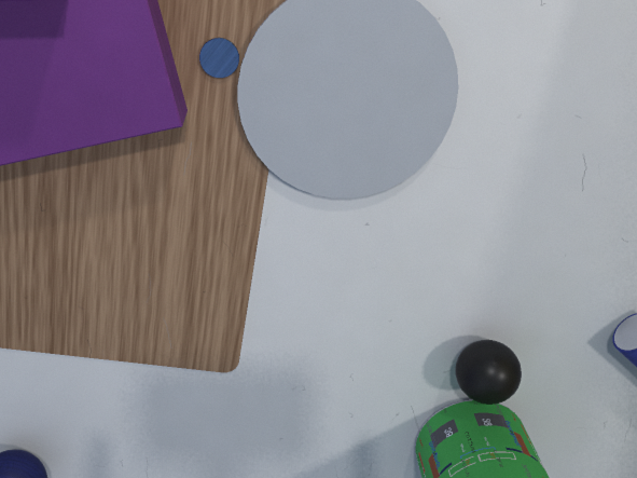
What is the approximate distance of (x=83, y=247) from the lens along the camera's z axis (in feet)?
1.24

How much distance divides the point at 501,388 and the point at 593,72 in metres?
0.17

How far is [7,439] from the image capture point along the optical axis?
427mm

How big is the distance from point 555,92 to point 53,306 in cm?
28.0

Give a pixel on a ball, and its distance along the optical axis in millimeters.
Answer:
(488,371), 391 millimeters

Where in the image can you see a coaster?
(347, 89)

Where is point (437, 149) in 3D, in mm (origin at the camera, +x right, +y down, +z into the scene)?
(59, -45, 369)

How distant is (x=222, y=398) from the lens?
425 mm

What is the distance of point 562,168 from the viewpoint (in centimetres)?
37.9

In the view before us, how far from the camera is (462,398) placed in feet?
1.43

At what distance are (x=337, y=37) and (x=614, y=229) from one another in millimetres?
181

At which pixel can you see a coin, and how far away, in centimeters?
(219,57), 33.8 centimeters

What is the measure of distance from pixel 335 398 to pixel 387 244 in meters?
0.10

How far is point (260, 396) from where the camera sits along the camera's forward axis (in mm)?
426

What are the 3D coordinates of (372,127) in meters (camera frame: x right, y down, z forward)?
(0.026, -0.054, 0.356)

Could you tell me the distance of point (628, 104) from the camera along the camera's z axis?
367 mm

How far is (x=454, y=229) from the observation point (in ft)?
1.28
